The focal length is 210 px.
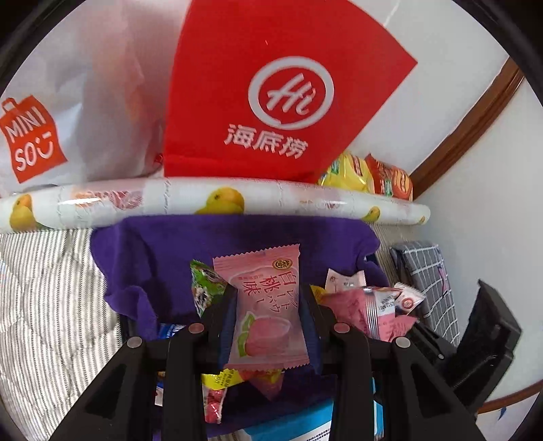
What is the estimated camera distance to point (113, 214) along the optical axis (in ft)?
0.52

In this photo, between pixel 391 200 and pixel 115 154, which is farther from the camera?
pixel 391 200

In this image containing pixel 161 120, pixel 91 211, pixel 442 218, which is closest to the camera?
pixel 91 211

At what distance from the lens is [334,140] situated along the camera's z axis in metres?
0.23

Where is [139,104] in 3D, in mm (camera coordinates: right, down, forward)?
(-134, -137, 155)

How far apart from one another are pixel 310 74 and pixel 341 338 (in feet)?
0.65

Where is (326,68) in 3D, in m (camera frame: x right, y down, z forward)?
(0.053, -0.151, 0.138)

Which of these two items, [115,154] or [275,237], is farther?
[275,237]

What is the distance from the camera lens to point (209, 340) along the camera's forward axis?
0.07 meters

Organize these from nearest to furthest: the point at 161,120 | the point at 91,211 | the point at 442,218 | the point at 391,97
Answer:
1. the point at 91,211
2. the point at 161,120
3. the point at 391,97
4. the point at 442,218

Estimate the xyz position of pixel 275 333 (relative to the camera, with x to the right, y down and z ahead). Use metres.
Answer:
(0.004, 0.051, 0.100)

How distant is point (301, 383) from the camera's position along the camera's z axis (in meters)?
0.18

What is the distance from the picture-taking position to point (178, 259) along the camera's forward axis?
0.20 meters

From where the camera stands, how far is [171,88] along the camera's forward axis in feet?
0.43

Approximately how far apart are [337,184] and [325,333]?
29.5 centimetres

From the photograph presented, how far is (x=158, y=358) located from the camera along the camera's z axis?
0.204 feet

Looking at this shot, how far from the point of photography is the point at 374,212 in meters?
0.31

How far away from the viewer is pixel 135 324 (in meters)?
0.14

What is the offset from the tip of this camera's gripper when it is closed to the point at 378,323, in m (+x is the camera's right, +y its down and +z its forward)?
(0.095, 0.041, 0.019)

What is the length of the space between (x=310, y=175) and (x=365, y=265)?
0.500 ft

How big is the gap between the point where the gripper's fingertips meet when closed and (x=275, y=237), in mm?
124

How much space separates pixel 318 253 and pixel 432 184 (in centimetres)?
56.3

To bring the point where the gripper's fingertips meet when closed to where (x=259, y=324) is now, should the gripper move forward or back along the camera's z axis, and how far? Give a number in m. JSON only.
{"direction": "back", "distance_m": 0.028}

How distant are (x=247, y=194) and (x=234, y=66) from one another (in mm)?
128

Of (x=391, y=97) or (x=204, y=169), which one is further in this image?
(x=391, y=97)

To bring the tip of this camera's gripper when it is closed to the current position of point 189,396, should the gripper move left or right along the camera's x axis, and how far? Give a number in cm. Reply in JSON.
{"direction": "left", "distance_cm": 2.2}

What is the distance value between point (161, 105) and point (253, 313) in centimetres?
26.3
